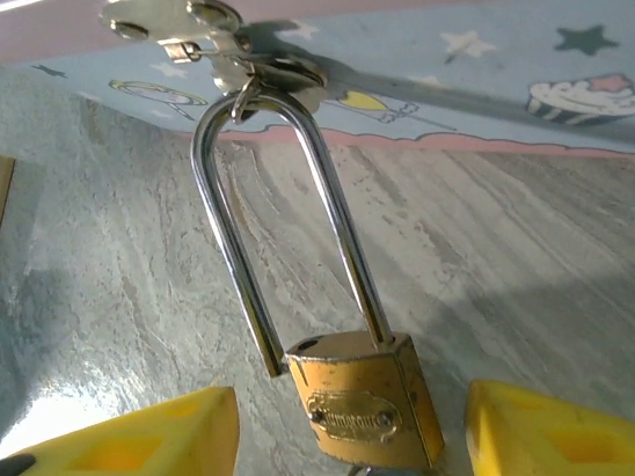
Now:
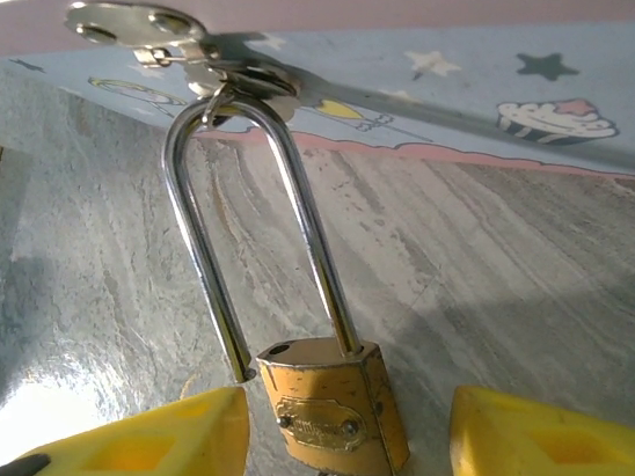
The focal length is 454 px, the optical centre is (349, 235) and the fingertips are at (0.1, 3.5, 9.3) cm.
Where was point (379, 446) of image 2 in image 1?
[415, 436]
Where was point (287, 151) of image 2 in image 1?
[315, 143]
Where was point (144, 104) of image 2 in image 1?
[162, 106]
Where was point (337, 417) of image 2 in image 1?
[371, 409]
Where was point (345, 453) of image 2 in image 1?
[381, 445]
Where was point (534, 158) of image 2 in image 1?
[559, 142]
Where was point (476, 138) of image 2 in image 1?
[502, 124]
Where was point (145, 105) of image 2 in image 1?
[163, 108]
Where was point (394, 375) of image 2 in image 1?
[424, 366]
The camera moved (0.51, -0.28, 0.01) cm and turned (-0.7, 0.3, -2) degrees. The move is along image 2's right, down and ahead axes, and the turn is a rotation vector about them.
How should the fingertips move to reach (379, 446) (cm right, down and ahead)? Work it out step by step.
In image 1: (415, 436)
Lens distortion: small
With the camera's turn undone = (415, 436) rotated by (0.7, -0.3, 2) degrees = (405, 431)
Parallax in x = 405 - 379 = 26 px
Pixels from centre = 405 - 349 = 56 px
Depth = (focal length · move right - pixels from centre · move ahead) / parallax = (454 · 0.51 - 56 · 0.01) / 26 = (231.54 - 0.56) / 26 = 230.98 / 26 = 8.9 cm
Right of the camera = (x - centre x) · depth / focal length = (379 - 349) · 8.9 / 454 = 0.6 cm
Down from the camera = (y - centre y) · depth / focal length = (446 - 235) · 8.9 / 454 = 4.1 cm
From the fingertips = (right, down, depth) - fingertips = (0.6, 4.1, 8.9) - (0.1, 3.5, 9.3) = (0.5, 0.6, -0.4) cm
Between the fingers? yes
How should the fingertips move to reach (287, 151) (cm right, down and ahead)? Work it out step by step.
In image 1: (315, 143)
Lens distortion: small
With the camera's turn undone = (315, 143) rotated by (0.7, -0.3, 2) degrees = (316, 136)
Parallax in x = 316 - 287 = 29 px
Pixels from centre = 316 - 349 = -33 px
Depth = (focal length · move right - pixels from centre · move ahead) / parallax = (454 · 0.51 - (-33) · 0.01) / 29 = (231.54 - (-0.33)) / 29 = 231.87 / 29 = 8.0 cm
Right of the camera = (x - centre x) · depth / focal length = (287 - 349) · 8.0 / 454 = -1.1 cm
Down from the camera = (y - centre y) · depth / focal length = (151 - 235) · 8.0 / 454 = -1.5 cm
From the fingertips = (right, down, depth) - fingertips = (-1.1, -1.5, 8.0) - (0.1, 3.5, 9.3) = (-1.2, -5.0, -1.3) cm
Between the fingers? no
